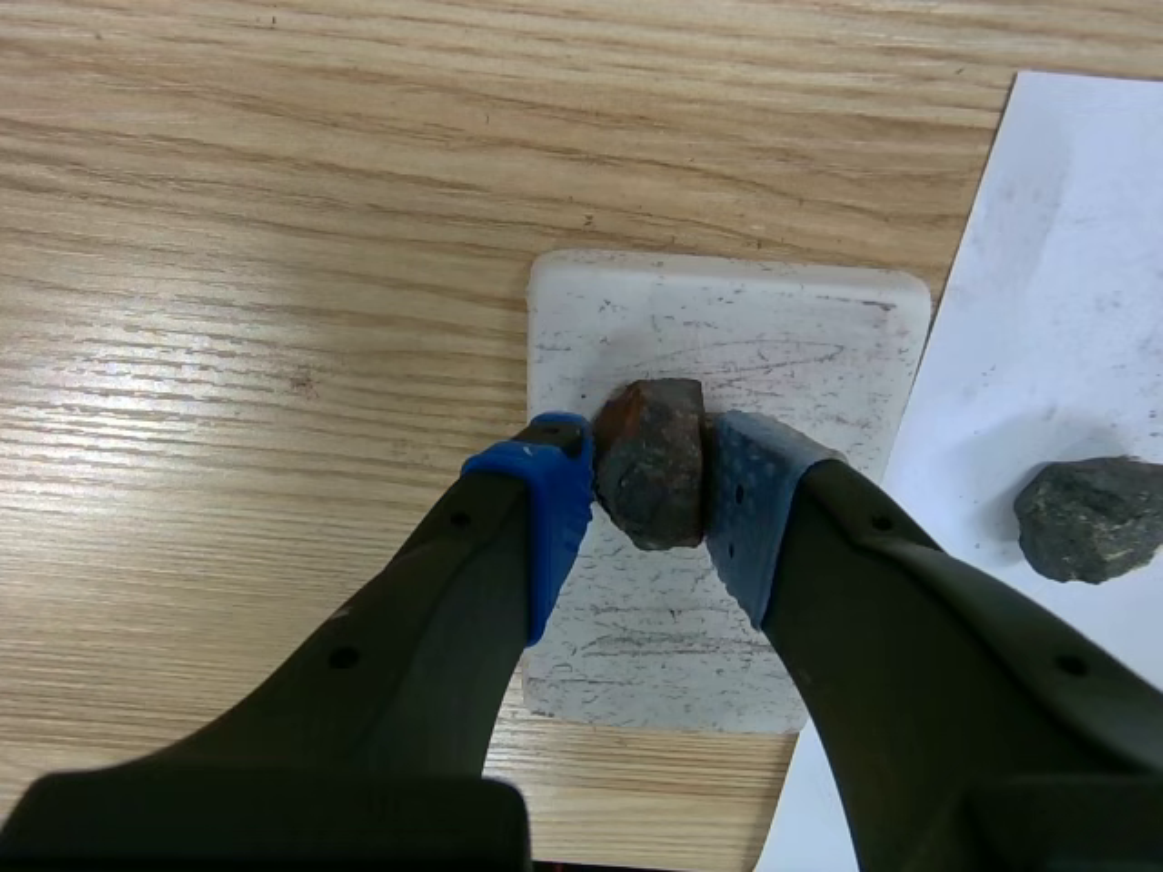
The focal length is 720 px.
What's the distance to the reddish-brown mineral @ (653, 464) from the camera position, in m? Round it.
0.13 metres
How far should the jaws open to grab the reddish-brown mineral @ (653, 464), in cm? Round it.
2 centimetres
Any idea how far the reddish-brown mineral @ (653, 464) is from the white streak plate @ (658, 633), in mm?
35 millimetres
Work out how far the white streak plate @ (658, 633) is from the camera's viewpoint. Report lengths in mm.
139 millimetres
